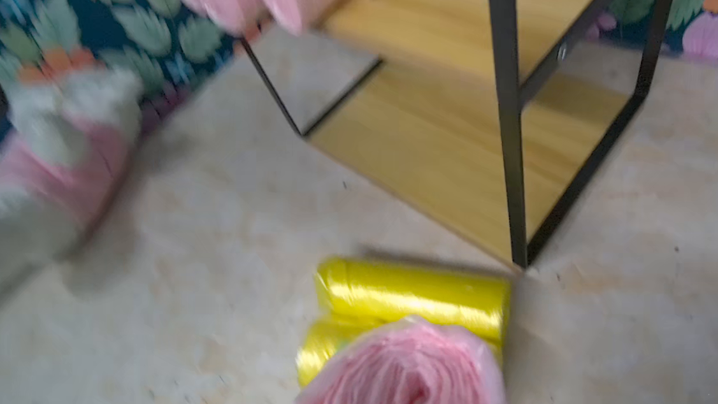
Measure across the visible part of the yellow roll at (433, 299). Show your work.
True size ≈ 14.2 cm
Edge pixels: (316, 282), (508, 310)
Size in the image = √((508 - 316)² + (310 - 282)²) = 194 px
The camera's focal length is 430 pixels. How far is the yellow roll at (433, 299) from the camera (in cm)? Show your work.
Depth = focal length × true size / size in the image = 430 × 14.2 / 194 = 31.5 cm
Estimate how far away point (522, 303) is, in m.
0.330
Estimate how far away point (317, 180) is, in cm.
45.5
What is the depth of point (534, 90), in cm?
20.9
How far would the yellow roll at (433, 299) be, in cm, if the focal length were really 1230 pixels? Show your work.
Depth = focal length × true size / size in the image = 1230 × 14.2 / 194 = 90.0 cm
